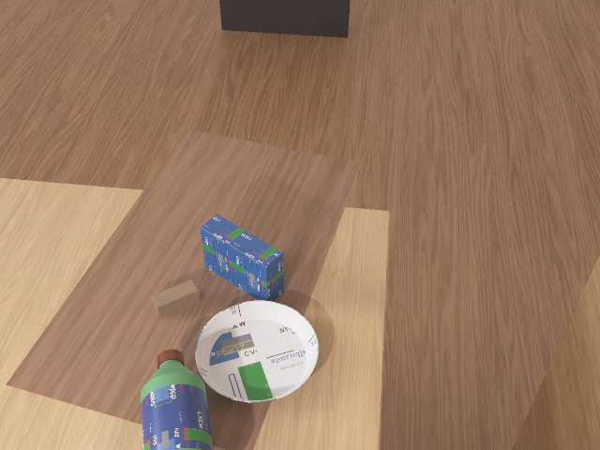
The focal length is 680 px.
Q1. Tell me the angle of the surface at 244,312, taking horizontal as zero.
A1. 56 degrees.

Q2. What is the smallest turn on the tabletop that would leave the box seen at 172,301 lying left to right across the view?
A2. 30 degrees.

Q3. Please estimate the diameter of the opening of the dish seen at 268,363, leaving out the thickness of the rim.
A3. 142 mm.

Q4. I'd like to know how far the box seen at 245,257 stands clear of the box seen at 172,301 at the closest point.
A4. 39 mm.

